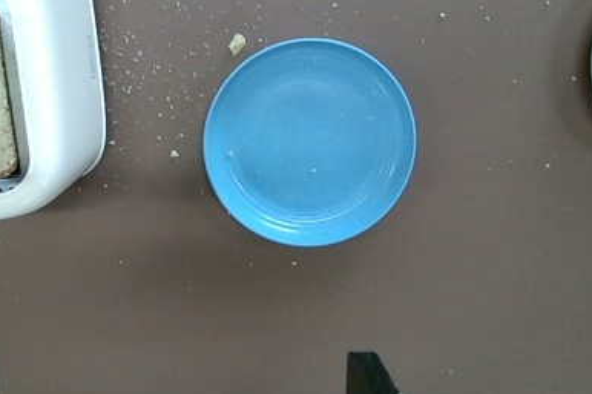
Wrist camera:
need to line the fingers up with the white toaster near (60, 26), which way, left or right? Left, I think.
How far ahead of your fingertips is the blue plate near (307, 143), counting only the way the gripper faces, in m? I'd say 0.412 m.
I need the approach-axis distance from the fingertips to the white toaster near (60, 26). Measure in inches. 11.4 in.
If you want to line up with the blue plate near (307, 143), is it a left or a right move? Right!
